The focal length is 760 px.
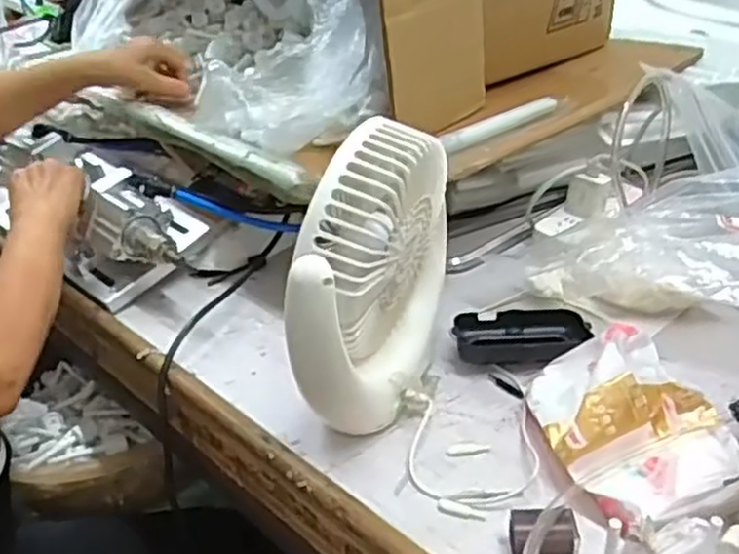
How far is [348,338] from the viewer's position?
0.504 meters

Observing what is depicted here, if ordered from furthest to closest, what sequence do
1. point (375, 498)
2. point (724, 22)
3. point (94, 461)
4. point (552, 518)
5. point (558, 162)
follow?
point (724, 22), point (558, 162), point (94, 461), point (375, 498), point (552, 518)

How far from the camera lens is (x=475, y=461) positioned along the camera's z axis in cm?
54.0

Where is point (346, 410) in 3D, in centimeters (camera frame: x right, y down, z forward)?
(-1.6, 9.2, 52.1)

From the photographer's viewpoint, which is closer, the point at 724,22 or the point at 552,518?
the point at 552,518

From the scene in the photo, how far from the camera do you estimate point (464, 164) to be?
708 mm

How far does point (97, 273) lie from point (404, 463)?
15.42 inches

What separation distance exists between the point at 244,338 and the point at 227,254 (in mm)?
129

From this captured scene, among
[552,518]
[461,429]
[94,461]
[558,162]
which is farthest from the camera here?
[558,162]

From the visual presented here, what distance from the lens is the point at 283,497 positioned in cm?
54.7

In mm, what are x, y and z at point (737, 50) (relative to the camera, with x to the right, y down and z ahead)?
(492, -303, 1013)

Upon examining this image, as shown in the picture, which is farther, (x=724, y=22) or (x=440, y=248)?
(x=724, y=22)

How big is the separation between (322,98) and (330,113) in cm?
1.5

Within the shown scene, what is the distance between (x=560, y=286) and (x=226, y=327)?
12.22 inches

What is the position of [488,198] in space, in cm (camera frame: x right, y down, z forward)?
(14.0, -9.2, 88.9)

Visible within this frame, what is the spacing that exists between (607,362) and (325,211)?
225mm

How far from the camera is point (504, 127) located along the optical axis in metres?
0.754

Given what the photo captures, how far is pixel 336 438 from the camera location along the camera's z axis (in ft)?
1.844

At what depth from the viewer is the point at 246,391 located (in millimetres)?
613

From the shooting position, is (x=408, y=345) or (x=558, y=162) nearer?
(x=408, y=345)

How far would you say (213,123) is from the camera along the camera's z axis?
29.11 inches

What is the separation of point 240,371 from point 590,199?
395 mm

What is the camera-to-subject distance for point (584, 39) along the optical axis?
3.227ft
